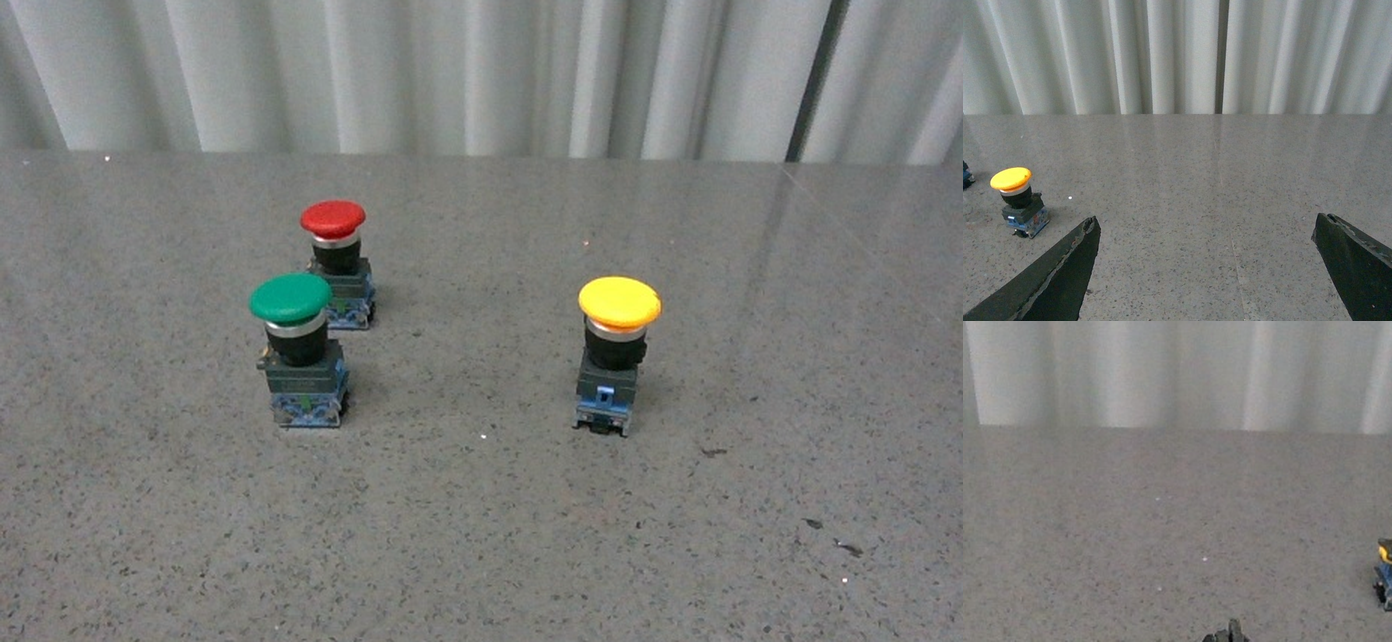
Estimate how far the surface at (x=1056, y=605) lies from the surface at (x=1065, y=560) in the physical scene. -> 0.055 m
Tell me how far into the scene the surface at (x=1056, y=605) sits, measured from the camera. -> 0.356 m
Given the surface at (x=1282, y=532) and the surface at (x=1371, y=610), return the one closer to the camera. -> the surface at (x=1371, y=610)
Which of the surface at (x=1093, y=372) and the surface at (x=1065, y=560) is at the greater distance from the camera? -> the surface at (x=1093, y=372)
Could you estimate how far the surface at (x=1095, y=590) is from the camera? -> 0.372 m
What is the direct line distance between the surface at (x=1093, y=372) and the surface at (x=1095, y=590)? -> 0.354 m
